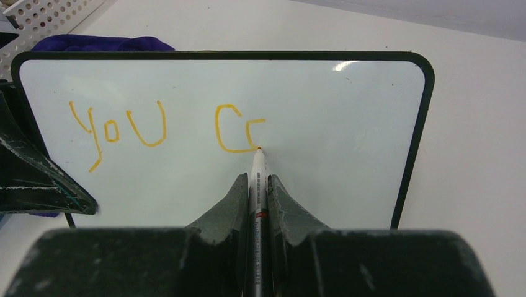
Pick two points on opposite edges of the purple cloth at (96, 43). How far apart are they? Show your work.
Physical span ≈ 19.0 cm
Opposite edges: (38, 43), (164, 43)
Span in pixels = 164 − 38 = 126 px
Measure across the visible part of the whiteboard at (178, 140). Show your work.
Physical span ≈ 28.9 cm
Opposite edges: (42, 140), (419, 140)
Span in pixels = 419 − 42 = 377 px
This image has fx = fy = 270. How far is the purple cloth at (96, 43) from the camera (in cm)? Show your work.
Distance = focal length × physical span ÷ span in pixels = 270 × 19.0 ÷ 126 = 40.7 cm
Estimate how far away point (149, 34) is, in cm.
48.3
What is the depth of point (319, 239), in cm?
3.4
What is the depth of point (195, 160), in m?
0.206
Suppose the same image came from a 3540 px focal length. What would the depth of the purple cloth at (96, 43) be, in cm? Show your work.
Distance = focal length × physical span ÷ span in pixels = 3540 × 19.0 ÷ 126 = 533.8 cm
